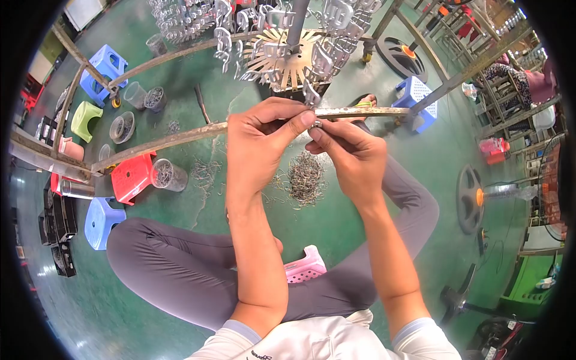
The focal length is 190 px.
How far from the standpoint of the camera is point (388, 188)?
22.35 inches

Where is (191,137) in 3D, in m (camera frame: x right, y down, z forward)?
(-0.332, -0.135, 0.544)

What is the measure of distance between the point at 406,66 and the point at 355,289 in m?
1.348

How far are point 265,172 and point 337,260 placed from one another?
625 millimetres

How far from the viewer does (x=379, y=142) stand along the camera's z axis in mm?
215

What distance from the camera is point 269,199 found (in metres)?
0.682

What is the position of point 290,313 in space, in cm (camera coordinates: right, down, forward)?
(-0.1, 31.9, 34.9)

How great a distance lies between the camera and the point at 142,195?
0.626 metres

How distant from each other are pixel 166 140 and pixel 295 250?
0.617 m

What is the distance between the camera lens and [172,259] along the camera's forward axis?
23.8 centimetres

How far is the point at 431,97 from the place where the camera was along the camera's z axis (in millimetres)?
518

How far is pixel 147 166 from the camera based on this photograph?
559 millimetres

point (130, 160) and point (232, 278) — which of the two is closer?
point (232, 278)

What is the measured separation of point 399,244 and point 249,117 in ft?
0.944

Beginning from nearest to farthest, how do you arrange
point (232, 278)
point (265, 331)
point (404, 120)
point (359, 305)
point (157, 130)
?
point (265, 331) → point (232, 278) → point (359, 305) → point (157, 130) → point (404, 120)

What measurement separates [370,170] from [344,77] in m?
0.811

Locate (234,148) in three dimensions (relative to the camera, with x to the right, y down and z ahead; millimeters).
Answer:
(-63, -33, 198)

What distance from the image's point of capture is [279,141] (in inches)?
7.69

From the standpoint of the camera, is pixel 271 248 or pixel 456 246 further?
pixel 456 246

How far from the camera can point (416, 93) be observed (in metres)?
0.708

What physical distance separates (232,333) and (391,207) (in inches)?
22.75

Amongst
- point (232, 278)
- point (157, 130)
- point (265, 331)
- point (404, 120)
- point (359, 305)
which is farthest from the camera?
point (404, 120)

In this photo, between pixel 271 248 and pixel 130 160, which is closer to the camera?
pixel 271 248
